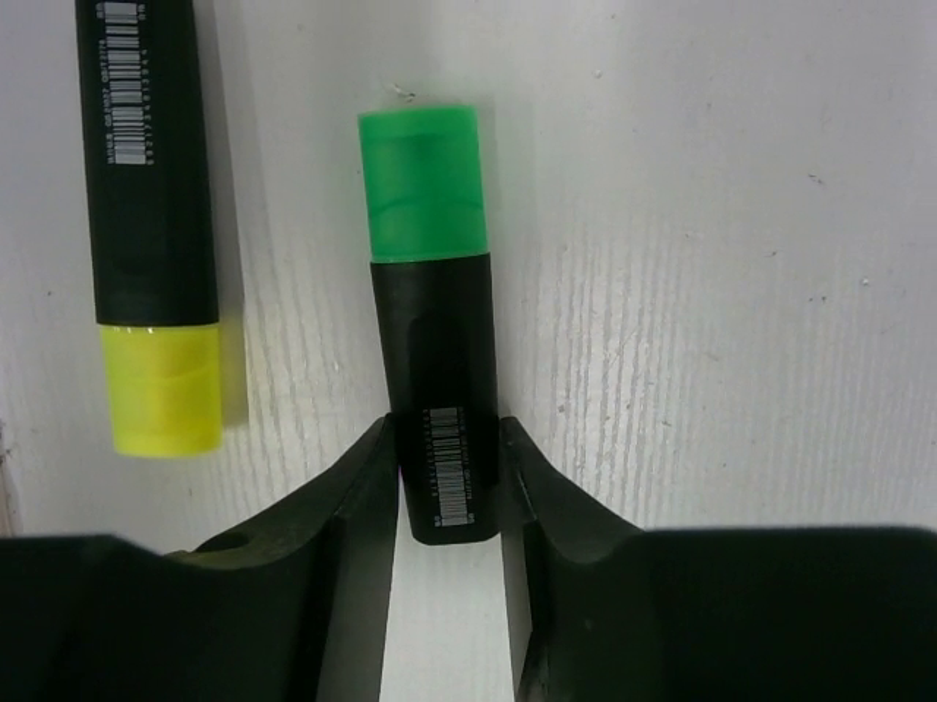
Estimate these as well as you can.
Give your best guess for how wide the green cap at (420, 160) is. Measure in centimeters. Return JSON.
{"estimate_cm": 2.4}
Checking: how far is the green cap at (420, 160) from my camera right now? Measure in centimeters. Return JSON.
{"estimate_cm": 11.8}
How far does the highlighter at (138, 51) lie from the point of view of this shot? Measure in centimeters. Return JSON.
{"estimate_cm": 12.0}
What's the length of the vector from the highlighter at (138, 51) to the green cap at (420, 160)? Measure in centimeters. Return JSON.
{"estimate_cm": 6.4}
